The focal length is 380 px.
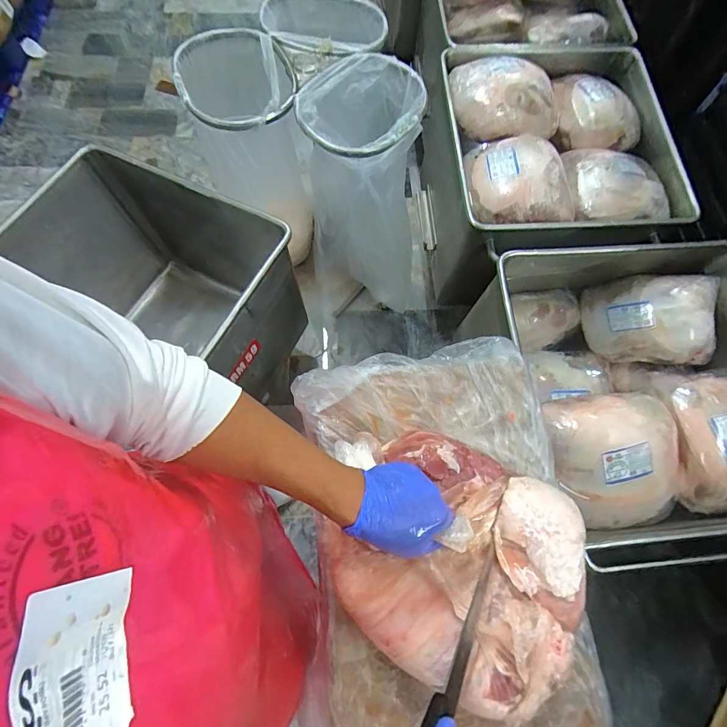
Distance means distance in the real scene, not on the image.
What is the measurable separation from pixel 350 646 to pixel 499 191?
1.021 meters

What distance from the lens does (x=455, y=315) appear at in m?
1.562

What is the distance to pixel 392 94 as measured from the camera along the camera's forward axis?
0.988m

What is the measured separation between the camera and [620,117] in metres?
1.077

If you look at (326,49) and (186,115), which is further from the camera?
(186,115)

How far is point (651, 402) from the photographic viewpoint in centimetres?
84.7

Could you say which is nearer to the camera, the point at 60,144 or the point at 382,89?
the point at 382,89

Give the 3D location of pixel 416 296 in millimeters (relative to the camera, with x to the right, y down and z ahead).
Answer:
(214, -271, 1543)

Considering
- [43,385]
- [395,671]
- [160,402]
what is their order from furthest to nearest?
[395,671] > [160,402] > [43,385]

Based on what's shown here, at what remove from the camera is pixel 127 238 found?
1290mm

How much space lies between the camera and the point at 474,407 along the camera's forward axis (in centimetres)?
69.2

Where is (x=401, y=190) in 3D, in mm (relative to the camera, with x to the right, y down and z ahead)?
(108, -489, 1077)

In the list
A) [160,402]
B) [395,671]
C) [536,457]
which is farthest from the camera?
[536,457]

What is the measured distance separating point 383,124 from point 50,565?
115.8 centimetres

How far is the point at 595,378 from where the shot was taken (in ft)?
3.228

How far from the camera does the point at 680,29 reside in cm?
100.4

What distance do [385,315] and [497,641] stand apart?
4.215 ft

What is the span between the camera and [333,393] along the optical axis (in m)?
0.692

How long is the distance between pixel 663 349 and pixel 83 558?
1.169 metres

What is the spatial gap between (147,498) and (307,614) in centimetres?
83.3

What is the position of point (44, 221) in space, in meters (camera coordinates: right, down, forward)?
(-0.930, -0.416, 1.111)

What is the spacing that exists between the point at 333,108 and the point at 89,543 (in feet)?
3.550

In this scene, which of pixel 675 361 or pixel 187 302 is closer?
pixel 675 361
